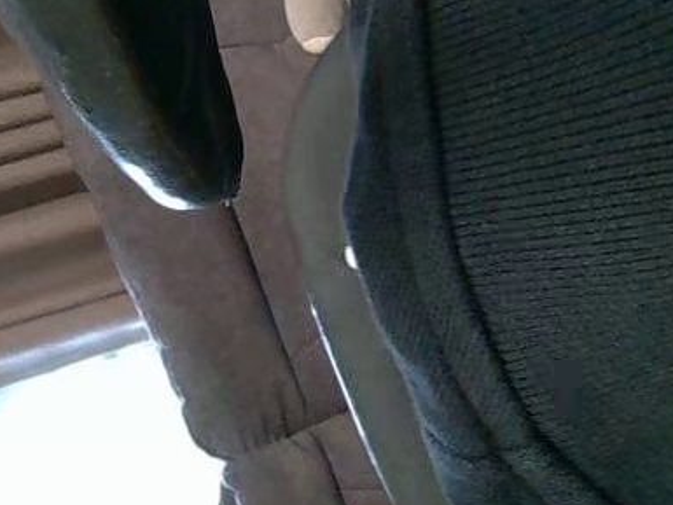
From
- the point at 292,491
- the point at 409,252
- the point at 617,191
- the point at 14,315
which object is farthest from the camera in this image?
the point at 14,315

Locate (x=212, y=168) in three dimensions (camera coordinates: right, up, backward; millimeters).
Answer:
(-16, 11, -93)

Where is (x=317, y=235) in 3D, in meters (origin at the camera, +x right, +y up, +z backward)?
(-0.012, 0.012, -0.480)

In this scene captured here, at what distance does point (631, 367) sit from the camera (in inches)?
3.14

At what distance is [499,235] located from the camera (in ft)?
0.27

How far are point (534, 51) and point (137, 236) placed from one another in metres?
0.97

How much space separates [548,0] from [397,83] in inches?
0.90

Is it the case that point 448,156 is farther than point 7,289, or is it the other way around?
point 7,289

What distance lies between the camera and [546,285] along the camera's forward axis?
8.1cm

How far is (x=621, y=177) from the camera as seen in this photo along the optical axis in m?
0.07

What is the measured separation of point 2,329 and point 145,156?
45.11 inches

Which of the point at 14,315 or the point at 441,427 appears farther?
the point at 14,315

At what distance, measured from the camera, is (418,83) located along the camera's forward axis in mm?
84

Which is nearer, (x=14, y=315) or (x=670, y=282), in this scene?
(x=670, y=282)

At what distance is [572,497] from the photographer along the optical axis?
0.10 meters

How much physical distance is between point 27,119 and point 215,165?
1.16 meters

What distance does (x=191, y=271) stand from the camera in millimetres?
977

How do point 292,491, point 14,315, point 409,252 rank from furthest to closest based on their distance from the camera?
point 14,315 → point 292,491 → point 409,252

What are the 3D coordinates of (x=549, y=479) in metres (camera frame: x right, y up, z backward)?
(0.029, -0.031, -0.094)

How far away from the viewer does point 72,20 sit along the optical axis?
0.07m

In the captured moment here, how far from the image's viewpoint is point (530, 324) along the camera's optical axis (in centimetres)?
8.4

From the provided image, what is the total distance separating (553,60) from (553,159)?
0.034 ft

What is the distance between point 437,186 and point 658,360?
0.109ft
